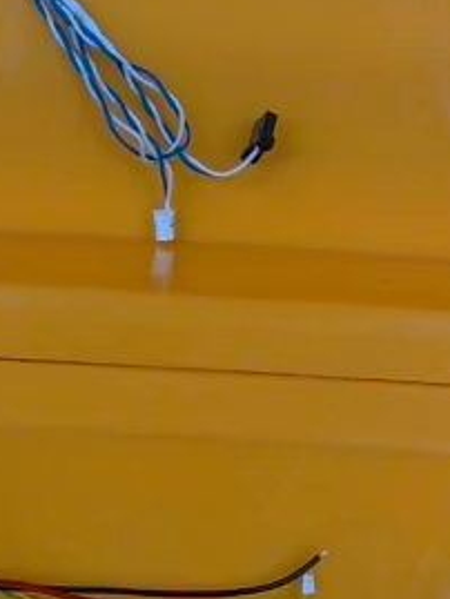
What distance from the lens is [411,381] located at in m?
0.182

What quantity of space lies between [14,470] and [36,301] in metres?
0.088

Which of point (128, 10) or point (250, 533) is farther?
point (250, 533)

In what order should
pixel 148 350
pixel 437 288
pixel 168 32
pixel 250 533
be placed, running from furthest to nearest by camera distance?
pixel 250 533 → pixel 168 32 → pixel 437 288 → pixel 148 350

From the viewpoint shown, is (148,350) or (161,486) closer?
(148,350)

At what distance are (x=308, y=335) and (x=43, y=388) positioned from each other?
55mm

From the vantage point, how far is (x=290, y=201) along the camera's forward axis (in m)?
0.239

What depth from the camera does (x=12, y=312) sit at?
176 millimetres

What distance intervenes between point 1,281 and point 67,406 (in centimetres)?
2.9

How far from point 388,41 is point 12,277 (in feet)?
0.376

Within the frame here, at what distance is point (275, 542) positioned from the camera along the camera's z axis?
25.3cm

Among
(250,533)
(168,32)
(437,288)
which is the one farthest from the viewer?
(250,533)

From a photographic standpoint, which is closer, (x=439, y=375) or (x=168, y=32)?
(x=439, y=375)

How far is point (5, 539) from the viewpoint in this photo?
249 millimetres

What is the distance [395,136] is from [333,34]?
30 mm

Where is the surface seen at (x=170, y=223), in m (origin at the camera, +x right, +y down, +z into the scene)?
(-0.014, -0.019, 0.235)

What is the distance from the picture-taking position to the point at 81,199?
236 mm

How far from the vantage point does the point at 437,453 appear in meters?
0.185

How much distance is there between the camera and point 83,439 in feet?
0.807

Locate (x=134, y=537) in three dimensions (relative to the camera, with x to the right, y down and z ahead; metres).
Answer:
(-0.026, 0.070, 0.251)

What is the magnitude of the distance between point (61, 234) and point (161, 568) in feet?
0.330

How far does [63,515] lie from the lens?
249 millimetres

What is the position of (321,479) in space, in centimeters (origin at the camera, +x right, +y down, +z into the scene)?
(2.8, 5.2, 25.1)
